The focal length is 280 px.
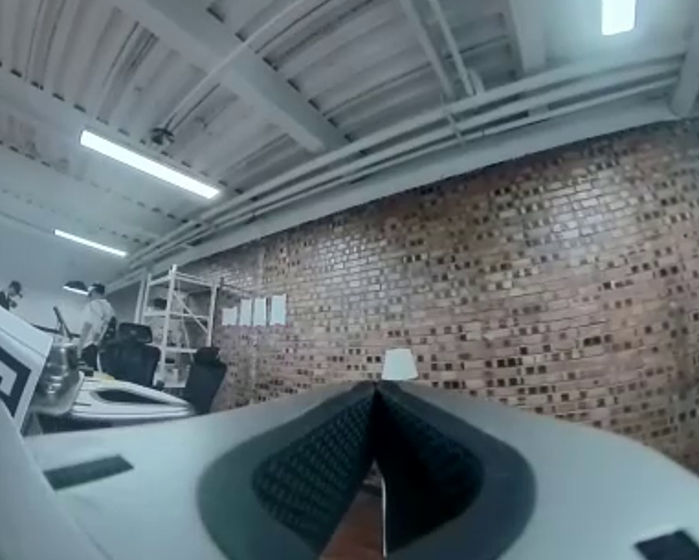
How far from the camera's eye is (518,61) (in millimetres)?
1163

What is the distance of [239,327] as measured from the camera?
9.621ft

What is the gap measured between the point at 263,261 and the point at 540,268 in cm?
253.7

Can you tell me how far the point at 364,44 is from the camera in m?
1.335

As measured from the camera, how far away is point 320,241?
2487mm

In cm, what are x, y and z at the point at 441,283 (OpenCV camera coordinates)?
(61.1, 3.4, 178.4)

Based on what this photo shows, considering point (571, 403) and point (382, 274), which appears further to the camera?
point (382, 274)

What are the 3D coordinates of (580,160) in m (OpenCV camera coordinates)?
(1.500, -0.733, 1.319)

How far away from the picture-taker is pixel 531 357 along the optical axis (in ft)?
4.564

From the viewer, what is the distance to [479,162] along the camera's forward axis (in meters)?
1.717

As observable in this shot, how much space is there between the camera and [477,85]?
131.5cm

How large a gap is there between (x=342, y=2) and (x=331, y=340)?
2304mm

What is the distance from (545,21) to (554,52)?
10.69 inches

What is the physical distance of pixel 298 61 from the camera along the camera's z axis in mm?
1454

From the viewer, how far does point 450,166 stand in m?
1.848

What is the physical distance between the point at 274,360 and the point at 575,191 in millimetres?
2735

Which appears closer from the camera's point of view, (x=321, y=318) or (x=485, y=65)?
(x=485, y=65)

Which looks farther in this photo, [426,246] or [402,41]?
[426,246]

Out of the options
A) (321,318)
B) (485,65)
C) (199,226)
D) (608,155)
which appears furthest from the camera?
(199,226)

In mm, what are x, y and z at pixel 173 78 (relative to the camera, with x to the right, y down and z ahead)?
(-1317, -1389, 1499)

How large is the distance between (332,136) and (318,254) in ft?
3.360

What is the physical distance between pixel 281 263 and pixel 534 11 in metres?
2.749

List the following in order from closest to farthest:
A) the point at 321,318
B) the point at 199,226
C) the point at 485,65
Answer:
1. the point at 485,65
2. the point at 321,318
3. the point at 199,226
